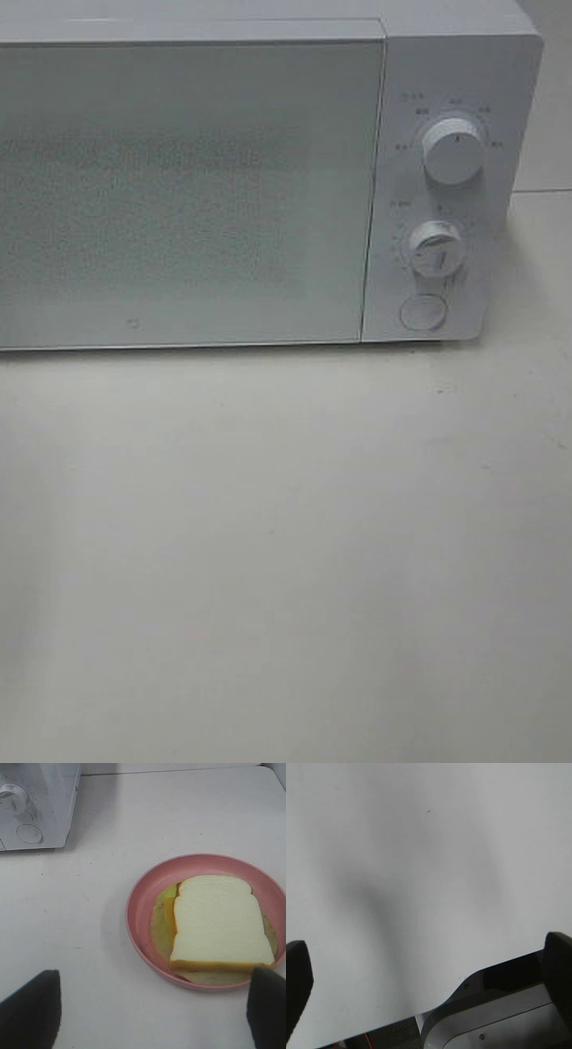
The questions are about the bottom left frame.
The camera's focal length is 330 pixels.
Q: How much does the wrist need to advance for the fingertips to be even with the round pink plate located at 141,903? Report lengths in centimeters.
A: 31.6 cm
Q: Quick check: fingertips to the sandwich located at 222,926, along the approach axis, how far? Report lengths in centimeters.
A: 23.3 cm
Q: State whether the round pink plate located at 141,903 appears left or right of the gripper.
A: Left
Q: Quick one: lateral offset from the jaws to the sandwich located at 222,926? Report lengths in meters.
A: Right: 0.081 m
